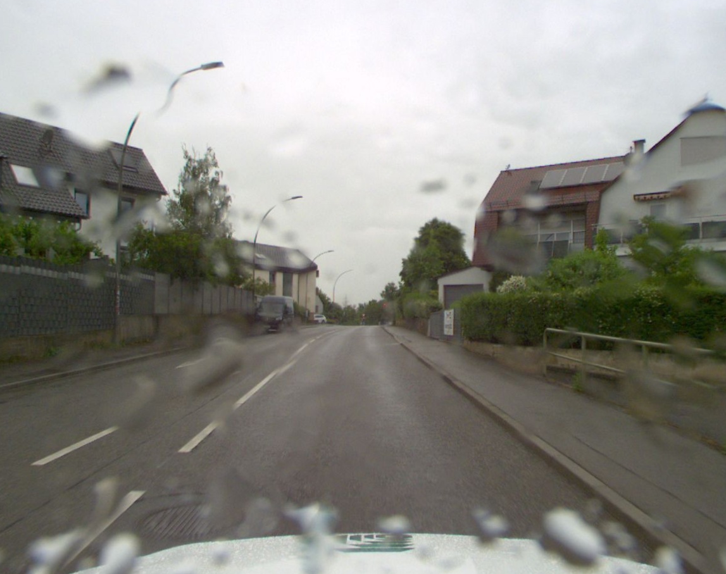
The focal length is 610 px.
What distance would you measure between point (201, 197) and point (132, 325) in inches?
1116

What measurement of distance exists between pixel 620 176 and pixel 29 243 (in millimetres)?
27549

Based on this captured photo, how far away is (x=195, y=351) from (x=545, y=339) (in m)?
14.6

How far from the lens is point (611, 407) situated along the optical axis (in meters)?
8.72

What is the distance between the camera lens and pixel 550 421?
303 inches

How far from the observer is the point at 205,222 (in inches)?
1980

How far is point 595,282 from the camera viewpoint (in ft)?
50.2

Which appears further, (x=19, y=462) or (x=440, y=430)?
(x=440, y=430)

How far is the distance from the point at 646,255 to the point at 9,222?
85.2 feet

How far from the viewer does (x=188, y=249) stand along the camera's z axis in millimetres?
28530

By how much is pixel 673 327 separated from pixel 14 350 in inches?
599

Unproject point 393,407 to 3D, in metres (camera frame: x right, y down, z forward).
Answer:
(0.47, 1.82, 9.39)

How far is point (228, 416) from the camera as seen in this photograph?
8.88 meters

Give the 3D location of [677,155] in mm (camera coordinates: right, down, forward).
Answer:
(15090, -6200, 29868)

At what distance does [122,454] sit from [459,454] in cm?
356

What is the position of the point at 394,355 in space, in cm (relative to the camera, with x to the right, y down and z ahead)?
(104, 225, 2034)

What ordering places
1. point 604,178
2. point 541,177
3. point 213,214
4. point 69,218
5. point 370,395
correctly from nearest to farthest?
1. point 370,395
2. point 69,218
3. point 604,178
4. point 541,177
5. point 213,214

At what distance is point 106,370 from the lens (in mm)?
15690

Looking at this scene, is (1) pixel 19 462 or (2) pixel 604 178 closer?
(1) pixel 19 462

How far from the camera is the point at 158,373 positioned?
1517 cm

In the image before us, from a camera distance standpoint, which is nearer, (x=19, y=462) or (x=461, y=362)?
(x=19, y=462)

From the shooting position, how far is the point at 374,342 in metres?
29.2

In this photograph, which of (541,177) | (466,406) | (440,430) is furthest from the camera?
(541,177)
